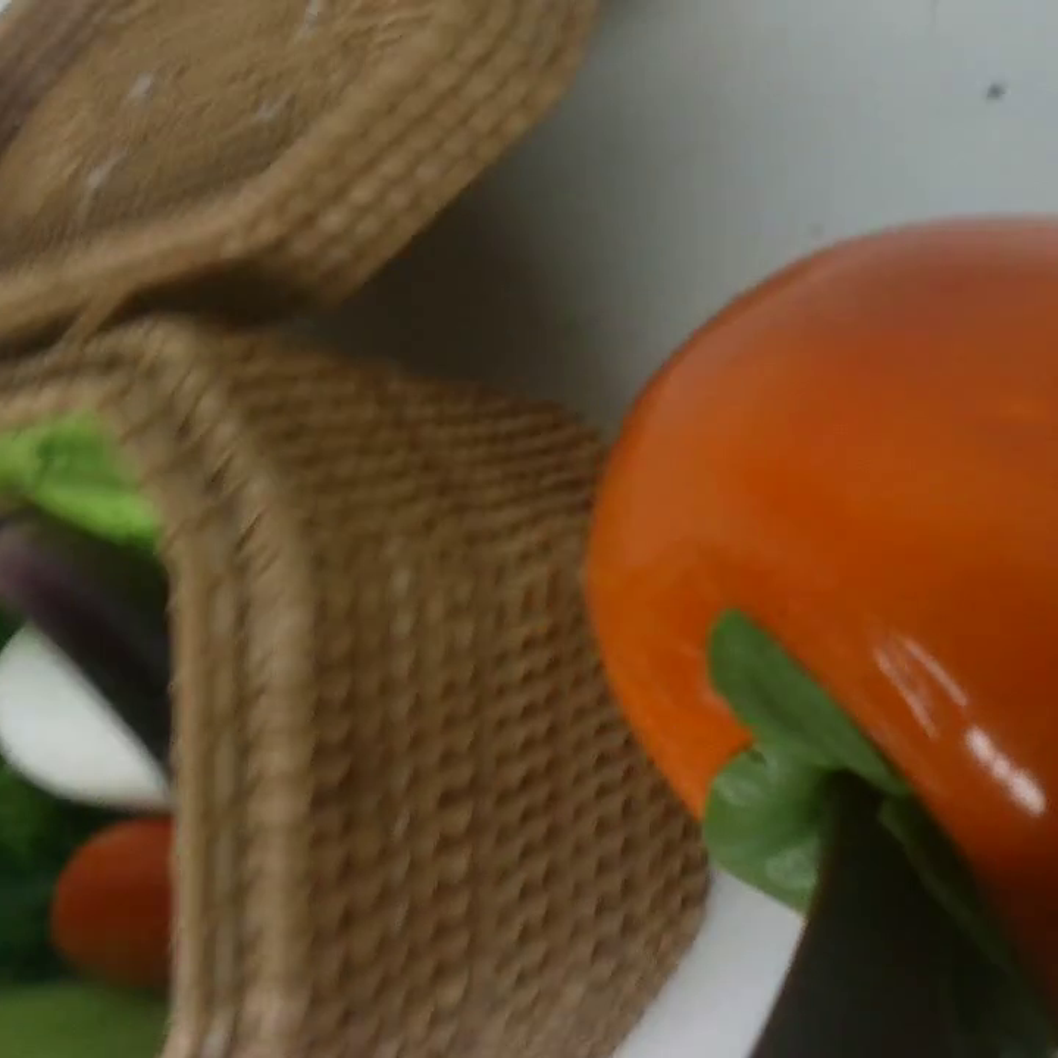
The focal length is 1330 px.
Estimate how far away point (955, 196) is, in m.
0.28
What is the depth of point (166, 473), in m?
0.23
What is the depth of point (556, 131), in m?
0.34
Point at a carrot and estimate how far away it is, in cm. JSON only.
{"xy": [110, 897], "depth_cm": 33.1}
